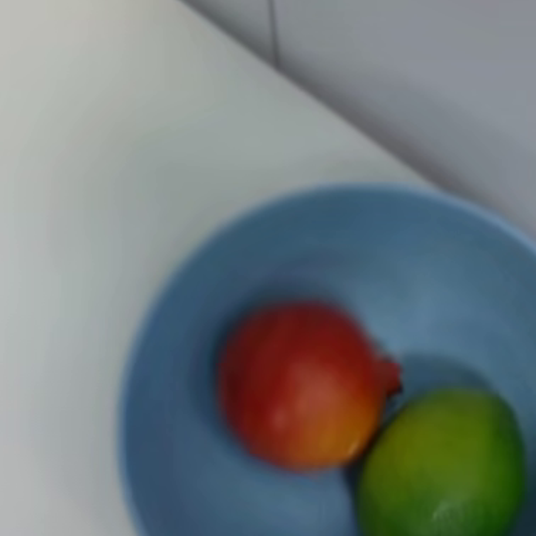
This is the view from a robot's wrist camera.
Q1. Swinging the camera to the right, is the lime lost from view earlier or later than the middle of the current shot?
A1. Later.

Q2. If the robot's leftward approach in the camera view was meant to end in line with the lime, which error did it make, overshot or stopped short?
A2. Overshot.

